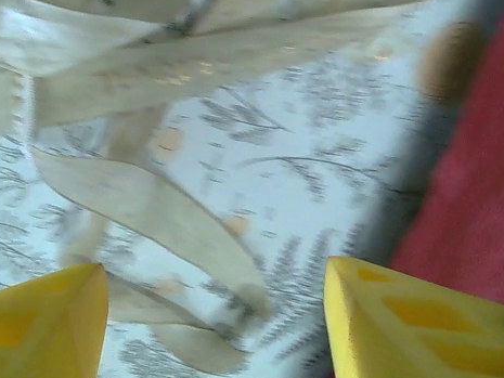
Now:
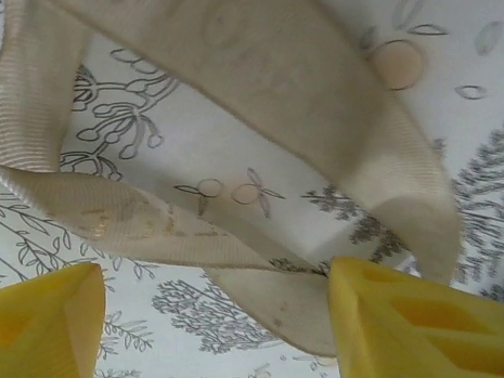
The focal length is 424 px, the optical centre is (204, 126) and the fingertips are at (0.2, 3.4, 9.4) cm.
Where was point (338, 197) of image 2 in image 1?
[218, 285]
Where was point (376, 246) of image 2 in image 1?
[241, 312]
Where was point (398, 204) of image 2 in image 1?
[247, 287]
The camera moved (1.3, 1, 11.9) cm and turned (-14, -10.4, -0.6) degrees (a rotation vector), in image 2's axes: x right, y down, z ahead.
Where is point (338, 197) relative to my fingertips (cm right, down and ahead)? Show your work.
Match in image 1: (218, 285)
Lens distortion: small
Without the rotation = (218, 285) rotated by (14, 10.4, 0.6) degrees = (293, 177)
Shift in x = 293 − 338 = -45 px
Pixels from centre = 293 − 204 = 89 px
Depth = (focal length × move right − pixels from centre × move ahead) / shift = (424 × 1.3 − 89 × 11.9) / (-45) = (551.2 − 1059.1) / (-45) = -507.9 / (-45) = 11.3 cm
Right of the camera = (x − centre x) × depth / focal length = (338 − 204) × 11.3 / 424 = 3.6 cm
Down from the camera = (y − centre y) × depth / focal length = (197 − 126) × 11.3 / 424 = 1.9 cm
From the fingertips = (right, down, depth) − fingertips = (3.6, 1.9, 11.3) − (0.2, 3.4, 9.4) = (3.4, -1.5, 1.9) cm
If I closed now, would that point be between the fingertips? no
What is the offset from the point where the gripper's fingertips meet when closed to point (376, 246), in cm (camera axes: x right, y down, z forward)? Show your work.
Match in image 1: (241, 312)
Lens distortion: small
Without the rotation = (241, 312) rotated by (14, 10.4, 0.6) degrees = (314, 203)
Shift in x = 314 − 376 = -62 px
Pixels from centre = 314 − 204 = 110 px
Depth = (focal length × move right − pixels from centre × move ahead) / shift = (424 × 1.3 − 110 × 11.9) / (-62) = (551.2 − 1309) / (-62) = -757.8 / (-62) = 12.2 cm
Right of the camera = (x − centre x) × depth / focal length = (376 − 204) × 12.2 / 424 = 4.9 cm
Down from the camera = (y − centre y) × depth / focal length = (246 − 126) × 12.2 / 424 = 3.5 cm
From the fingertips = (right, down, depth) − fingertips = (4.9, 3.5, 12.2) − (0.2, 3.4, 9.4) = (4.7, 0.1, 2.8) cm
If I closed now, would that point be between the fingertips? no
